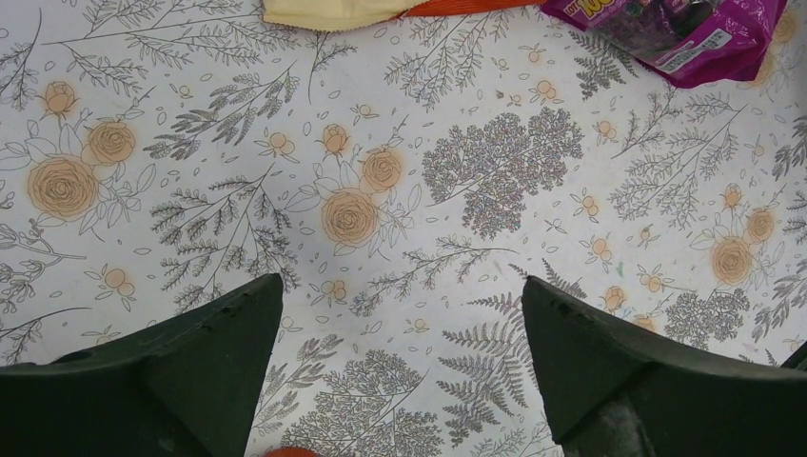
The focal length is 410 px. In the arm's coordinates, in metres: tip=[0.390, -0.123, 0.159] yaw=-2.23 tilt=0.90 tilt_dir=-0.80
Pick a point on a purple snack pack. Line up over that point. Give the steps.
Purple snack pack: pixel (698, 40)
Going straight down, the gripper lands at: (367, 262)
Offset right in the image ≈ 0.221 m
Offset up in the image ≈ 0.152 m
Image right, in the arm's axes = (cos(yaw), sin(yaw)) = (cos(-2.23), sin(-2.23)) = (-0.612, -0.790)
Image up, in the arm's axes = (-sin(yaw), cos(yaw)) = (0.790, -0.612)
Move = offset right · image right + offset up · image up = 0.221 · (-0.612, -0.790) + 0.152 · (0.790, -0.612) = (-0.015, -0.268) m
Target = tip + move = (0.390, -0.123) + (-0.015, -0.268) = (0.375, -0.391) m
Length of the move = √((-0.015)² + (-0.268)²) = 0.268 m
Already lined up (within 0.02 m)? 0.268 ≥ 0.02, so no
